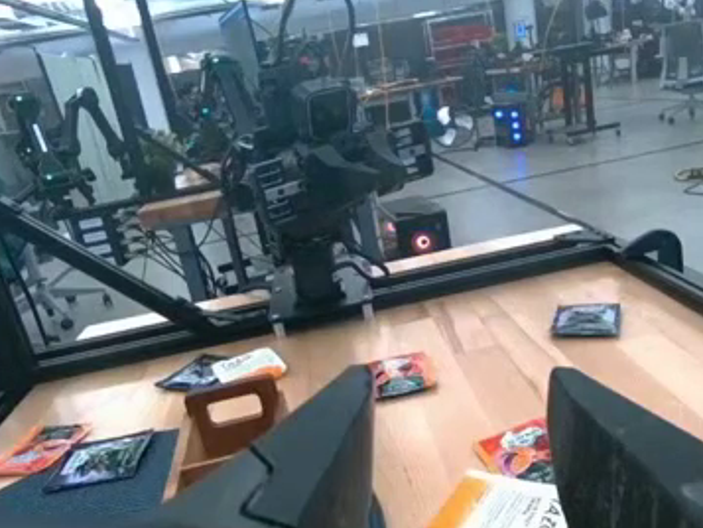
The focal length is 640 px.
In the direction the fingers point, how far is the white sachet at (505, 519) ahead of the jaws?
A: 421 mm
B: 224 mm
B

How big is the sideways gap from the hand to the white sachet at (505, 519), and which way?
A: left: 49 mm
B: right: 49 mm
B

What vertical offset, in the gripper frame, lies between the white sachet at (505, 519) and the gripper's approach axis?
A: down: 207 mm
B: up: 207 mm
A

